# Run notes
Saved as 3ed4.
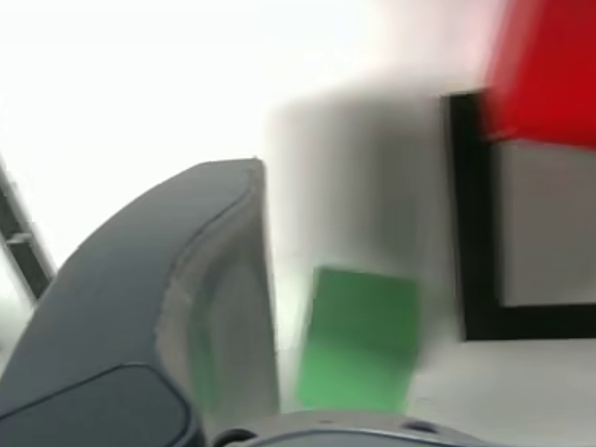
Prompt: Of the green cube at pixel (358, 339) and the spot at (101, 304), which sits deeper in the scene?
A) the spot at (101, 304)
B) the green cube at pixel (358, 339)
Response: B) the green cube at pixel (358, 339)

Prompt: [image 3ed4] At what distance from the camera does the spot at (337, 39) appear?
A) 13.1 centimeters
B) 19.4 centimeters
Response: B) 19.4 centimeters

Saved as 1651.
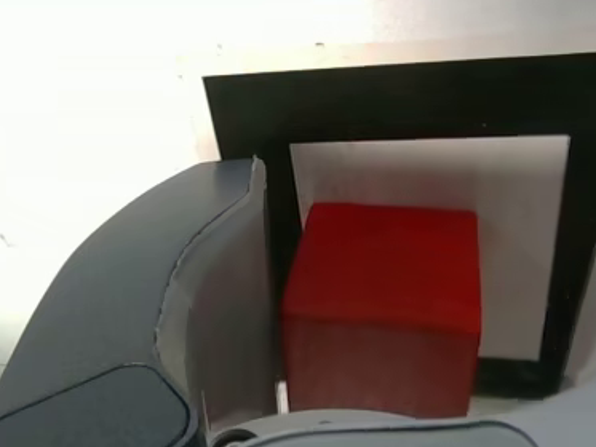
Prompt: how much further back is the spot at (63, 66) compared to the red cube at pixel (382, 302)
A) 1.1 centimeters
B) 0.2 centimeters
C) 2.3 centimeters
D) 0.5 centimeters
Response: C) 2.3 centimeters

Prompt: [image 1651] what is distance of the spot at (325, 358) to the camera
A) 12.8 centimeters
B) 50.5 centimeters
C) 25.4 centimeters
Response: A) 12.8 centimeters

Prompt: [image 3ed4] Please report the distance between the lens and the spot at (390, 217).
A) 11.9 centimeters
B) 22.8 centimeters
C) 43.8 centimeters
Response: B) 22.8 centimeters

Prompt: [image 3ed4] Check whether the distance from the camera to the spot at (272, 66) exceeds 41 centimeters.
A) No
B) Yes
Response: A) No

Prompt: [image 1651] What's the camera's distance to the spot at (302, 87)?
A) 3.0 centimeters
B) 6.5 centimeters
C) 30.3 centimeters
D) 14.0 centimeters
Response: D) 14.0 centimeters

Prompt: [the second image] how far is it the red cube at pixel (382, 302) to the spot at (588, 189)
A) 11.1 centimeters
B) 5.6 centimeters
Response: B) 5.6 centimeters

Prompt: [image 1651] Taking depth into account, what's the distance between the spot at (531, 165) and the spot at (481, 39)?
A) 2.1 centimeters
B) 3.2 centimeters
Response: B) 3.2 centimeters

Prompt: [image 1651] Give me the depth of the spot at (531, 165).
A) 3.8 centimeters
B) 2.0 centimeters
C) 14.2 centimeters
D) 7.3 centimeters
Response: C) 14.2 centimeters

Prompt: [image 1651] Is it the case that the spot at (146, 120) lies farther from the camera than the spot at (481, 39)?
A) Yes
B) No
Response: A) Yes

